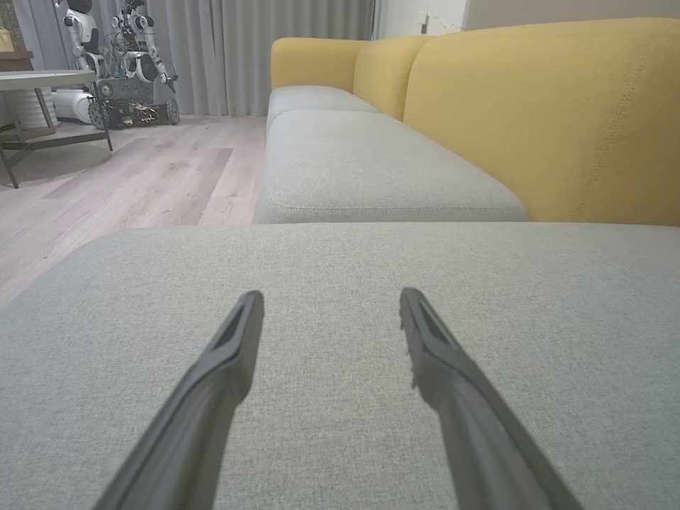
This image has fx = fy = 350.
### Is the spot at pixel column 24, row 324 further back in the scene than the spot at pixel column 291, row 372? (yes/no)
Yes

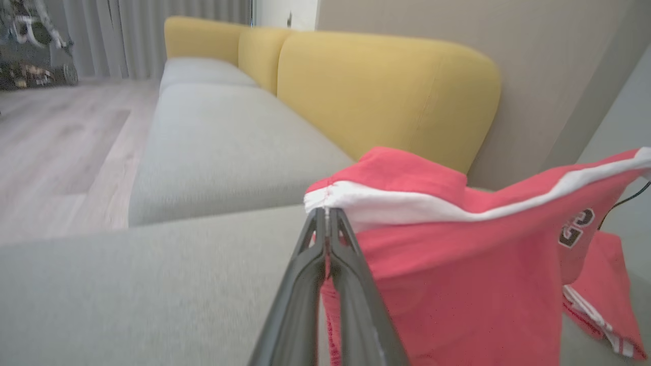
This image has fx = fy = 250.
### Is the spot at pixel column 136, row 19 further back in the scene than the spot at pixel column 601, row 258? (yes/no)
Yes

